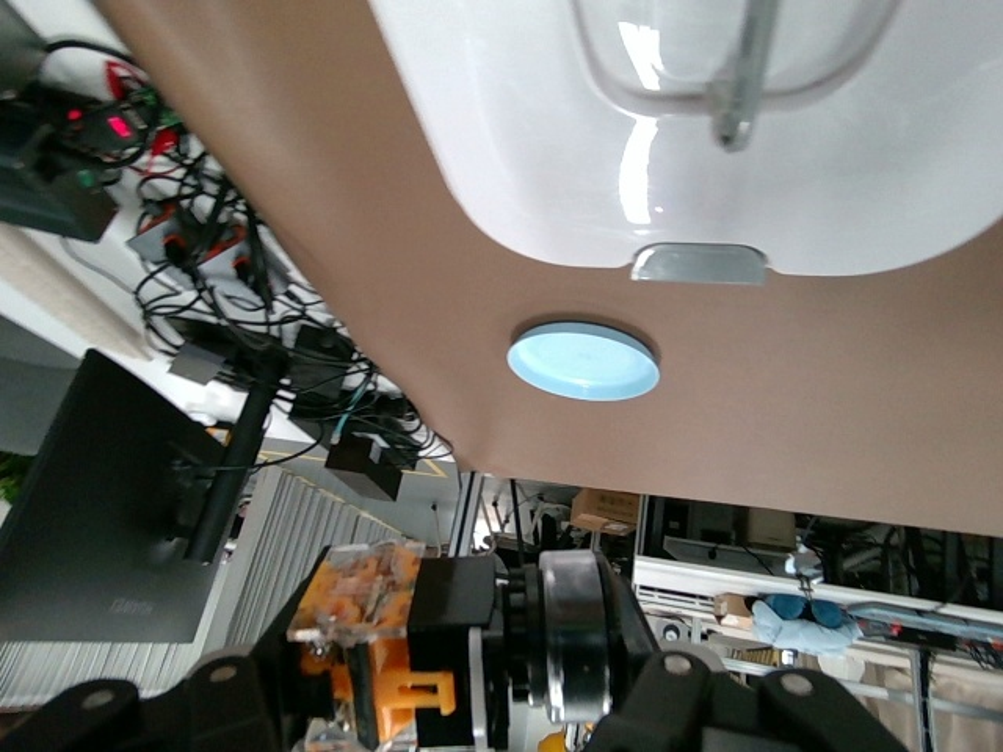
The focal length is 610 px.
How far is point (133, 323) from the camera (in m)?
0.952
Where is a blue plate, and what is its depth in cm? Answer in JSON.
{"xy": [583, 361], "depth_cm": 76.0}
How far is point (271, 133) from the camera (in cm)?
49.7
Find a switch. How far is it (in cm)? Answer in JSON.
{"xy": [699, 265], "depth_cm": 30.0}
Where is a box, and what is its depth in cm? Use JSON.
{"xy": [657, 143], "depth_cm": 24.3}
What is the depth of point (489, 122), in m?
0.251
